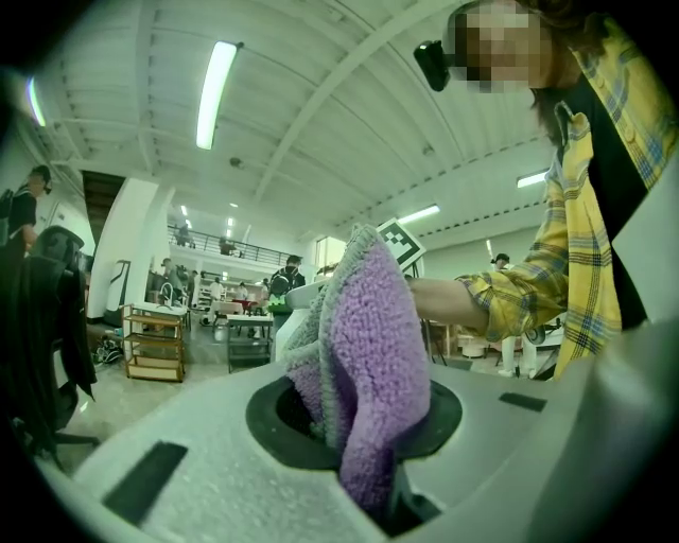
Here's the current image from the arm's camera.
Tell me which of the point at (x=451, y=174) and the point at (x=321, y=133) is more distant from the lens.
That's the point at (x=451, y=174).
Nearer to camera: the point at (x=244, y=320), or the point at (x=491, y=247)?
The point at (x=244, y=320) is the nearer one.
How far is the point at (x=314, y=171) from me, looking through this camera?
Its depth is about 2.18 m.
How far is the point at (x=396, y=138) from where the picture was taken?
That's 1.57 m.
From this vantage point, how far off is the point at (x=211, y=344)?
About 1.99 m.
